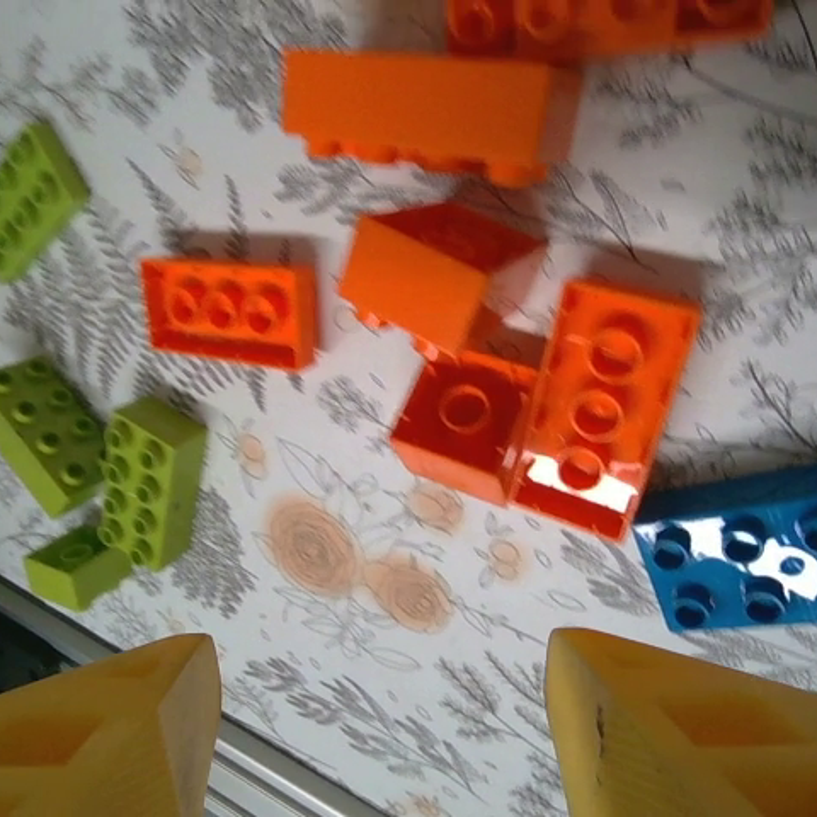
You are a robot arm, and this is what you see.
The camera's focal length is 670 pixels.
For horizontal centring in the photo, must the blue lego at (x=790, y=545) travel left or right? left
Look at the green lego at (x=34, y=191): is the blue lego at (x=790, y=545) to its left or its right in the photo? right
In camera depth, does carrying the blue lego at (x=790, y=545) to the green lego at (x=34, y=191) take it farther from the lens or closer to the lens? farther
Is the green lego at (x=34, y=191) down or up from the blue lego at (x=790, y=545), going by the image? up
